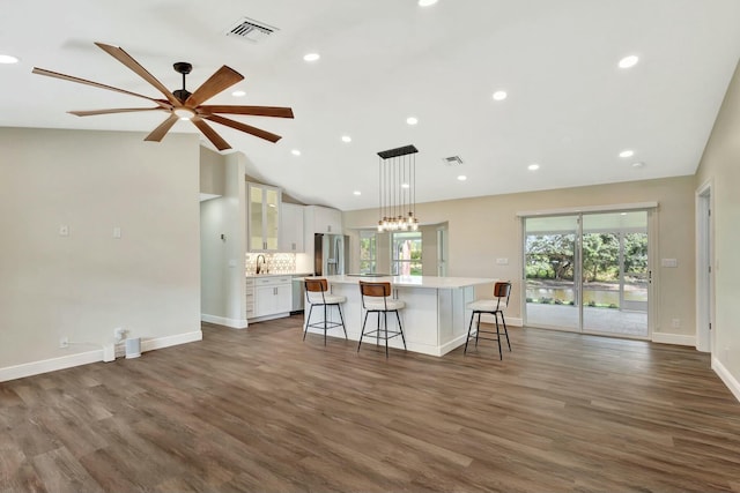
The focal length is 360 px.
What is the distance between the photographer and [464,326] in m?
5.21

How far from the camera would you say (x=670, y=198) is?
5121mm

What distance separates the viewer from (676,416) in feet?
9.27

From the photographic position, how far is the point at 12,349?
12.6ft

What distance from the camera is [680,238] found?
198 inches

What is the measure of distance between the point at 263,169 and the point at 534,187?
4.86 m

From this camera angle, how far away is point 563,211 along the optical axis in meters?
5.86

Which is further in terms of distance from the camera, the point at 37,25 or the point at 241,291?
the point at 241,291

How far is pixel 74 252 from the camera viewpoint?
4242 millimetres

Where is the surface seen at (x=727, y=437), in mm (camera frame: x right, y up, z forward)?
(2515, -1341, 2508)

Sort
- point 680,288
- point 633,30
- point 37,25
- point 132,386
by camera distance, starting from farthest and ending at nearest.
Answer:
point 680,288
point 132,386
point 633,30
point 37,25

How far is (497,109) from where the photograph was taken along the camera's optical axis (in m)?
4.00

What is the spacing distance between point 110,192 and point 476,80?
14.9ft

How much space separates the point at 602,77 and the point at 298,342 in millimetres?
4784

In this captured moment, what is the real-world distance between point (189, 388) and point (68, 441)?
3.37ft

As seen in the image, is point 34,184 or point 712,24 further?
point 34,184

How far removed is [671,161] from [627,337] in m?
2.60

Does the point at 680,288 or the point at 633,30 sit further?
the point at 680,288

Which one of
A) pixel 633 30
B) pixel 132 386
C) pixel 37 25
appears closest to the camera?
pixel 37 25

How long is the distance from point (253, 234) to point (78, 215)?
9.24ft

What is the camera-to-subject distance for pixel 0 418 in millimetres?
2867

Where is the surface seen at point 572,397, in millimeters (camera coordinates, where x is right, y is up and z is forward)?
(1818, -1357, 3197)

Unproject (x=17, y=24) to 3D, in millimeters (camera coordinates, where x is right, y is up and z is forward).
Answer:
(-2266, 1429, 2297)
